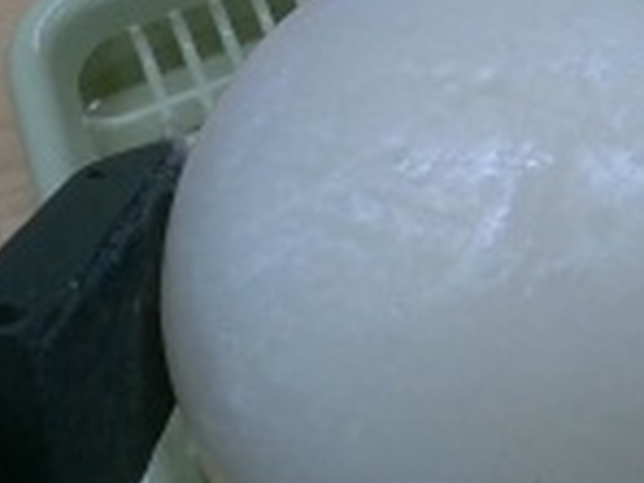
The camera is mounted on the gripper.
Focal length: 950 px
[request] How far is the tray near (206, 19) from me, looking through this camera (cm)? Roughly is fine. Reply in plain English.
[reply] 20 cm from the camera.
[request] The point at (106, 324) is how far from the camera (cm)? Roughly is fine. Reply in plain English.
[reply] Close to 8 cm.
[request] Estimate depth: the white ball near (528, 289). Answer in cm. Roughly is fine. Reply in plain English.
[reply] Roughly 7 cm from the viewpoint.
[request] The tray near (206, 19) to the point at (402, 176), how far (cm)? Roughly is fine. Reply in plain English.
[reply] Straight line: 13 cm.
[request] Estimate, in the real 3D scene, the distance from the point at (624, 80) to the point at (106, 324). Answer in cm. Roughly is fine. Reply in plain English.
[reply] The distance is about 5 cm.
